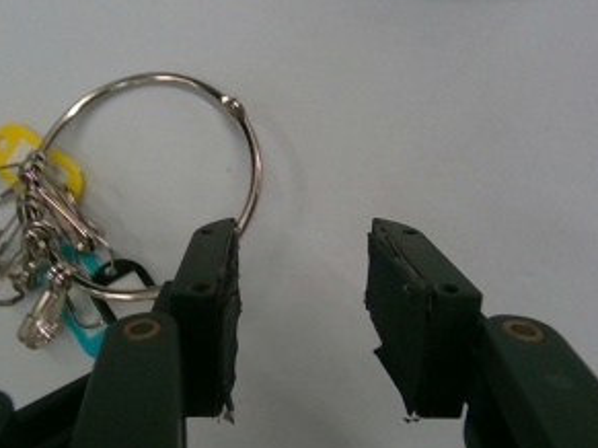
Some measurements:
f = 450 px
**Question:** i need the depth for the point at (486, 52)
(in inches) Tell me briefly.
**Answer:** Depth: 6.4 inches.

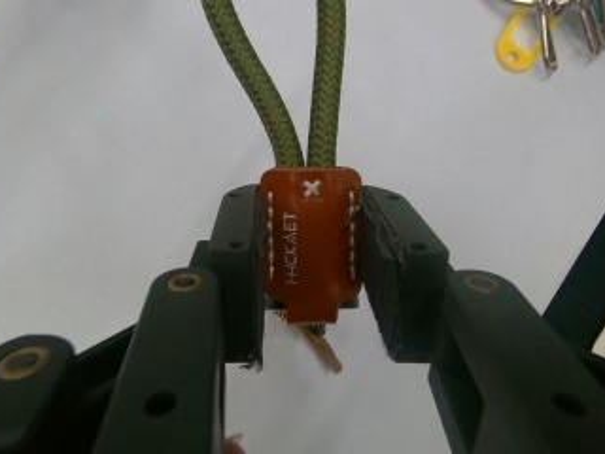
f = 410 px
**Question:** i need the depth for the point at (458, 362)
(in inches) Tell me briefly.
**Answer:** Depth: 2.8 inches.

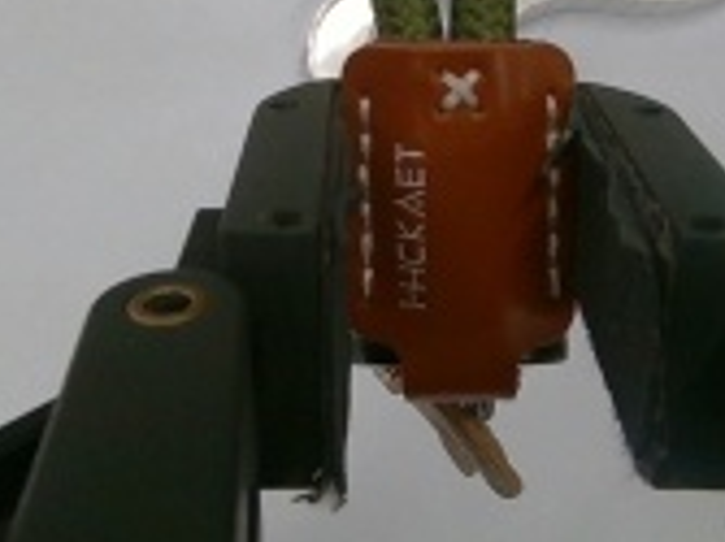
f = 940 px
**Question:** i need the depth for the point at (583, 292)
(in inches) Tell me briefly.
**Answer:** Depth: 3.8 inches.

